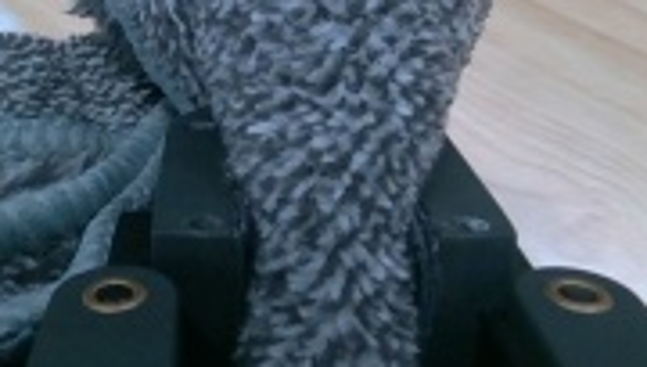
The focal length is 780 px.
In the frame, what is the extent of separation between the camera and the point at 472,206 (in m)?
0.08

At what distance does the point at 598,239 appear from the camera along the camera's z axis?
216 millimetres

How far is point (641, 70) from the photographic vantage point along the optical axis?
0.23m

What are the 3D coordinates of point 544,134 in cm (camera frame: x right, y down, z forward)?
(6.0, -1.4, 22.4)

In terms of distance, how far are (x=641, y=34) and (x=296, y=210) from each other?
0.597 ft

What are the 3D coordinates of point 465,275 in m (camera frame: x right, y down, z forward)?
(0.014, 0.009, 0.080)

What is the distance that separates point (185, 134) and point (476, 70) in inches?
6.05

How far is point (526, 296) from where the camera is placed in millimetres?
77

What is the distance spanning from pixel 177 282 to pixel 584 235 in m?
0.16

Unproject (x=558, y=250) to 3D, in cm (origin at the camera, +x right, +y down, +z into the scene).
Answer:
(6.1, 1.7, 21.6)

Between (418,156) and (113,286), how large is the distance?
3.4 cm

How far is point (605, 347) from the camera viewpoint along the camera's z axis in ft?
0.23

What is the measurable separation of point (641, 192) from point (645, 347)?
0.16m

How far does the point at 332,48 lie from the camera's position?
0.08 metres

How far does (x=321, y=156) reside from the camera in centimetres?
8.1

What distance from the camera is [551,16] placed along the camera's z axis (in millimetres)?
233

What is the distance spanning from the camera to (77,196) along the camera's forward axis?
0.10 metres

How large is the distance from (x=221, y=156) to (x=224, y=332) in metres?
0.02

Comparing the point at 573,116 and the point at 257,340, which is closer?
the point at 257,340
